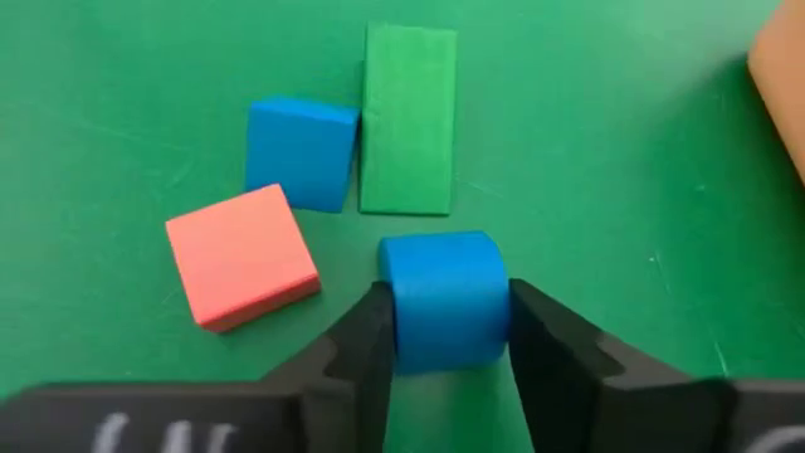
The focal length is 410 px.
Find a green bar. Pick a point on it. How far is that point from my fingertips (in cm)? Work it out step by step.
Where the fingertips would meet: at (443, 298), depth ≈ 10.9 cm
Green bar: at (409, 89), depth ≈ 12.8 cm
Ahead = object depth − fingertip depth = 12.8 − 10.9 = 1.9 cm
Right of the fingertips ≈ -0.9 cm
Down from the fingertips ≈ -6.2 cm
Total distance = √(ahead² + right² + down²) = √(1.9² + (-0.9)² + (-6.2)²) = 6.5 cm
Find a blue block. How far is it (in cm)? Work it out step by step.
Pixel: (299, 140)
Edges: (248, 146), (350, 161)
Span in pixels = √((350 − 248)² + (161 − 146)²) = 103 px
Actual span ≈ 2.9 cm
Depth = focal length × actual span ÷ span in pixels = 410 × 2.9 ÷ 103 = 11.5 cm
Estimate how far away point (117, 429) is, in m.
0.036
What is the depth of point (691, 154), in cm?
15.0
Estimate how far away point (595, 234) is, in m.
0.132
